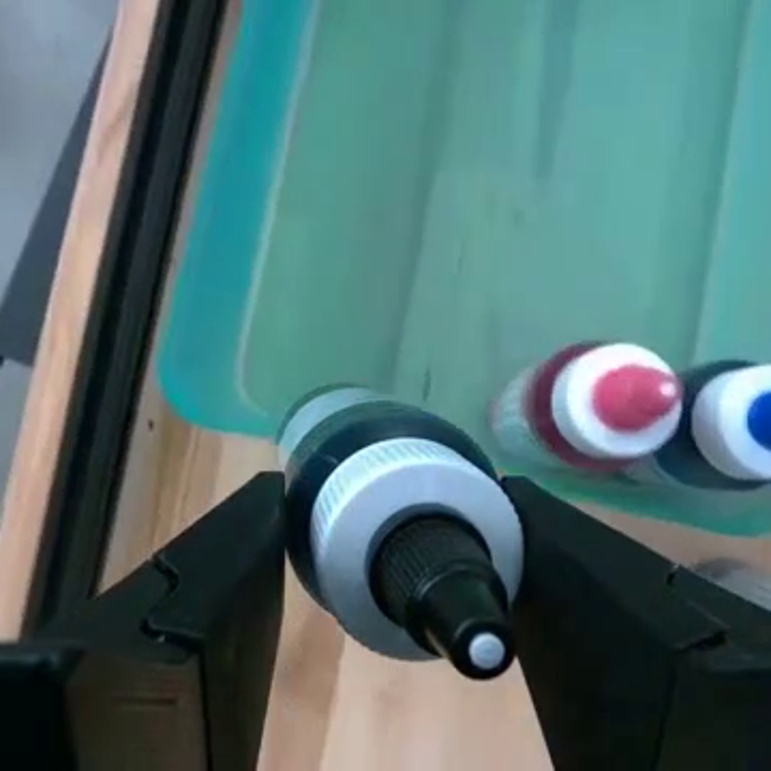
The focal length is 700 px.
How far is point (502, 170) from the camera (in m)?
0.266
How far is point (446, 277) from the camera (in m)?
0.264
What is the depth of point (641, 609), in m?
0.066
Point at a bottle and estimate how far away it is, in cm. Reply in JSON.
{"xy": [585, 410], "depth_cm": 16.2}
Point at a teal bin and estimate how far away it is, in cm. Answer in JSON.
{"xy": [519, 178], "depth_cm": 26.6}
